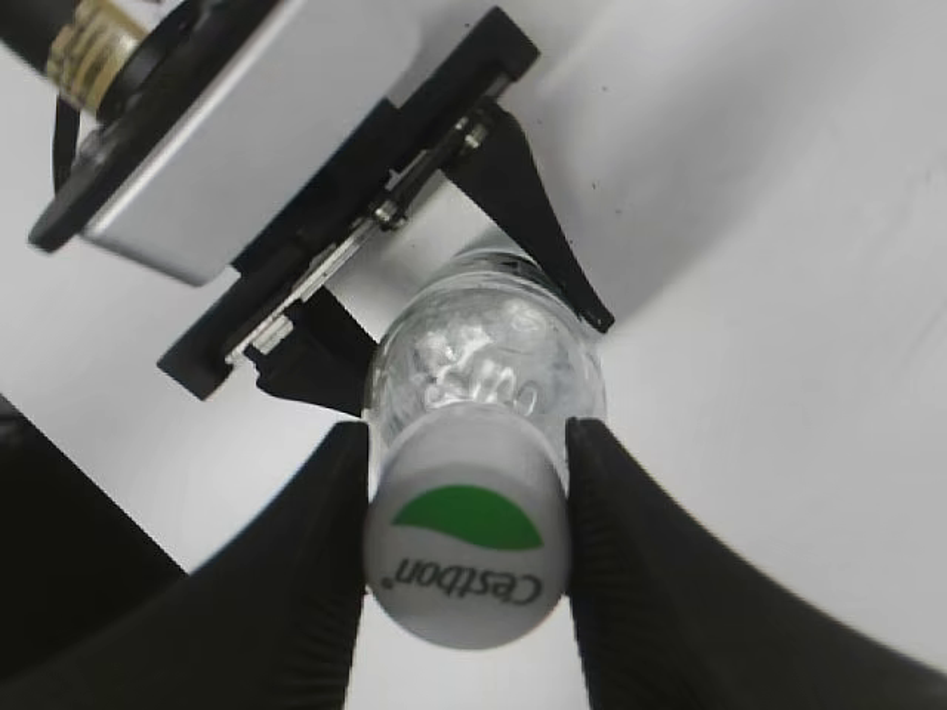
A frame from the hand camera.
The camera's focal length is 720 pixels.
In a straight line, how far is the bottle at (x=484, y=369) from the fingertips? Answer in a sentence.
Measured at the fingertips, my distance to the bottle at (x=484, y=369) is 1.5 in.

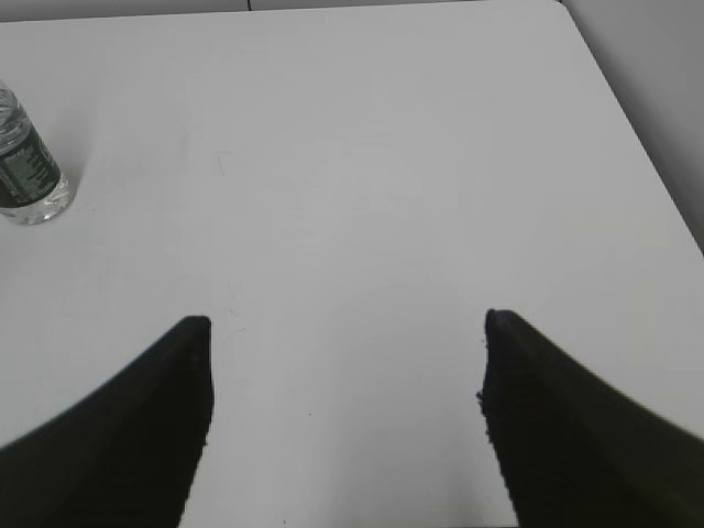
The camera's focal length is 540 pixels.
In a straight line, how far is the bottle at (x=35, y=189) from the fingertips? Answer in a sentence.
Measured at the fingertips, my distance to the bottle at (x=35, y=189) is 15.5 in.

